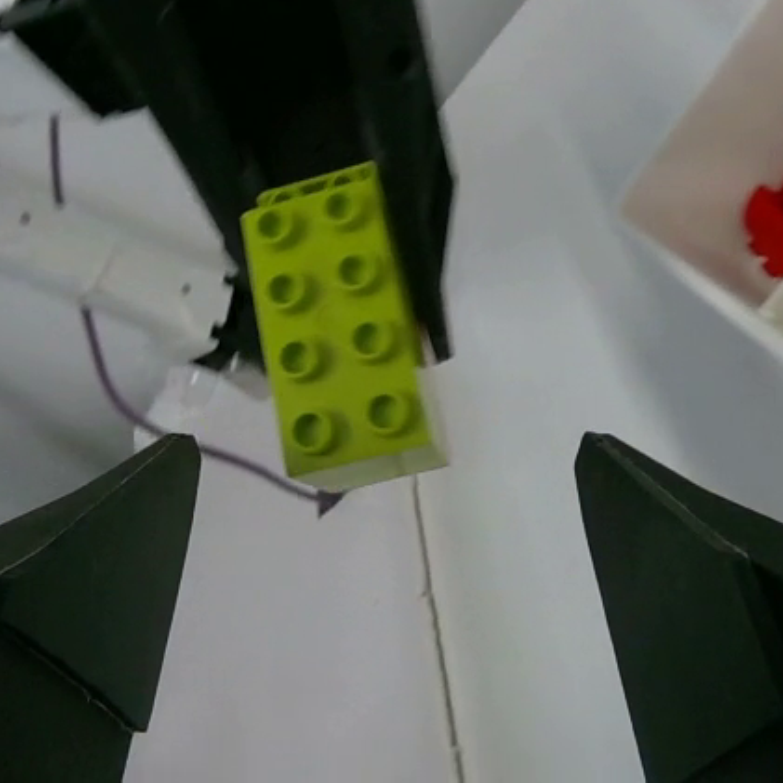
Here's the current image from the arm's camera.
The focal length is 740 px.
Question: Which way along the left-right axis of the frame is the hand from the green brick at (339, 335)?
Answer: right

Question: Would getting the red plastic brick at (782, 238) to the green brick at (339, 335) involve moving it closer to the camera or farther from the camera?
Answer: closer

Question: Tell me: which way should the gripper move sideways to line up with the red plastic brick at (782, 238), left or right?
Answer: right

